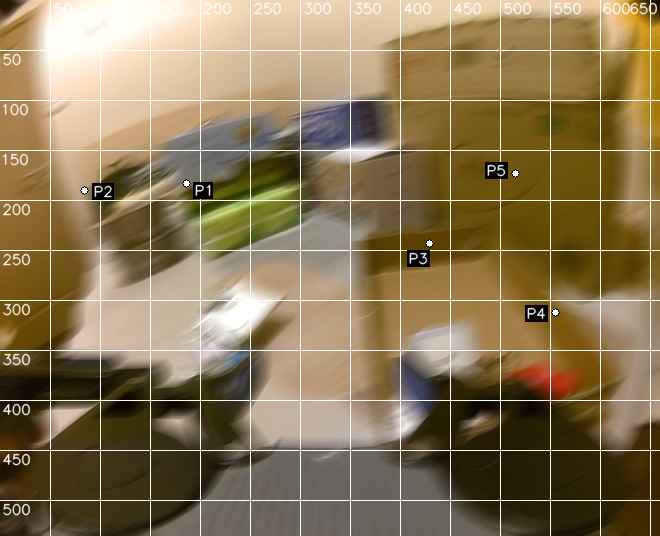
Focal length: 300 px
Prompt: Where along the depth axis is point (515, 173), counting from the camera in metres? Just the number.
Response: 0.361

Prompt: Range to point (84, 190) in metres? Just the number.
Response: 1.272

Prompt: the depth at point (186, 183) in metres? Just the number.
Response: 0.636

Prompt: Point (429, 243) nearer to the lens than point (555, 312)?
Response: nope

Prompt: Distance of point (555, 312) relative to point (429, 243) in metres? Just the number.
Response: 0.232

